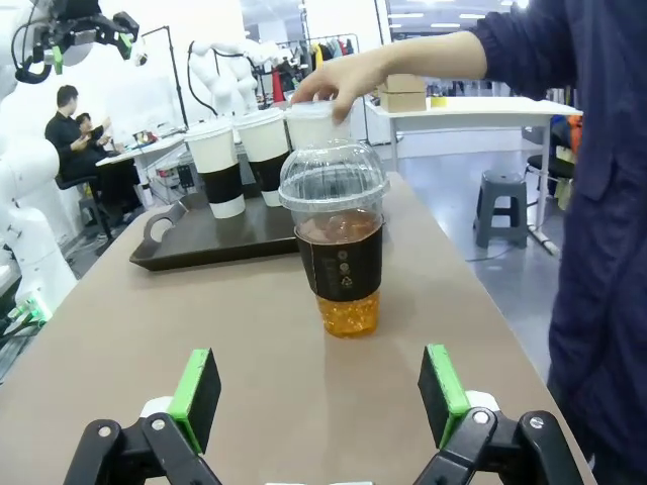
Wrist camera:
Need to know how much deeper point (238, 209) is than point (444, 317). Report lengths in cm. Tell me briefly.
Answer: Point (238, 209) sits 30 cm further back.
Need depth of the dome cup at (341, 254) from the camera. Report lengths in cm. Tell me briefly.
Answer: It's about 28 cm away.
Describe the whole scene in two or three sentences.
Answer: A gripper is open over a brown tabletop that holds several drink cups, some of them by a dark tray, while a person at the right reaches a hand toward one of them. White robot arms stand on the left, and two people sit at a desk behind them. The background is a bright indoor workspace with another table, boxes, a stool and a rack of clothes.
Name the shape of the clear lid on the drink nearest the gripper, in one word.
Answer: Dome
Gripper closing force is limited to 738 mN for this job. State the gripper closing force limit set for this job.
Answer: 738 mN
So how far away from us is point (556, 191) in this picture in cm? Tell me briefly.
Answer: 245 cm or so.
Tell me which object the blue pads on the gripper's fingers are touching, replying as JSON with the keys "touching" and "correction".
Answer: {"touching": null, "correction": "The pads on the gripper's fingers are green and black, not blue, and they aren't touching any object."}
